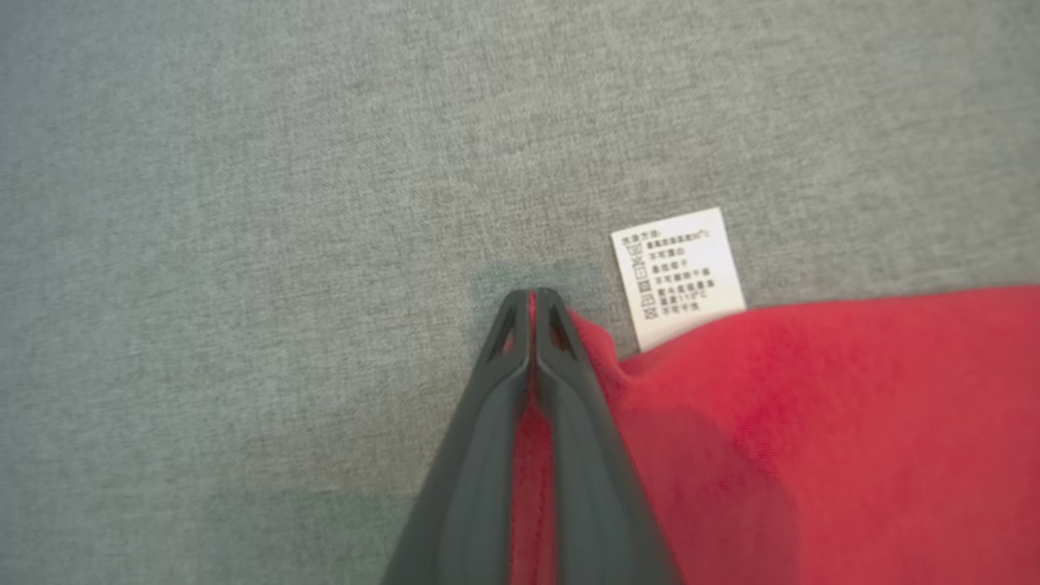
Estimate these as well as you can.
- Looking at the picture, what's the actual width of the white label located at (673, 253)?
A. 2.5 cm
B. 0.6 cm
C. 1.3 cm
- A
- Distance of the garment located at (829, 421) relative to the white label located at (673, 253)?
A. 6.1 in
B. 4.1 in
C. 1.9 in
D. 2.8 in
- C
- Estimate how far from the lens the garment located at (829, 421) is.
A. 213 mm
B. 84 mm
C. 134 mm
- B
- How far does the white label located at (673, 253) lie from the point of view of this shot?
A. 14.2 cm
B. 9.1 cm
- B
